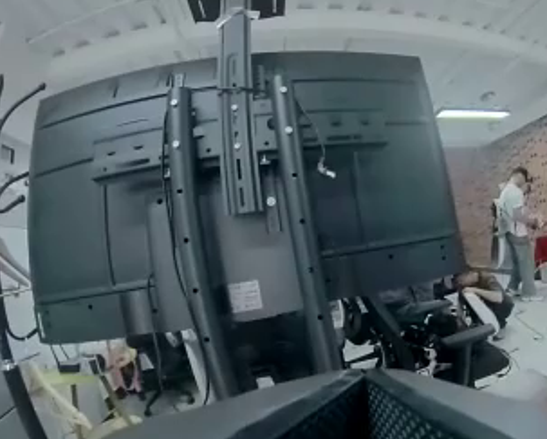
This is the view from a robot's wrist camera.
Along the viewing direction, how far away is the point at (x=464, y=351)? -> About 83.9 cm from the camera.
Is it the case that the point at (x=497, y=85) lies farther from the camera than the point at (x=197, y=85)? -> yes
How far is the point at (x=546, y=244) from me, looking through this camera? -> 231.2 cm from the camera.
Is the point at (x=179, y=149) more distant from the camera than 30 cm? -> yes
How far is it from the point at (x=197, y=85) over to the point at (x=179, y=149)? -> Just about 25.5 cm.
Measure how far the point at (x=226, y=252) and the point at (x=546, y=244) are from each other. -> 390.8 cm or so.
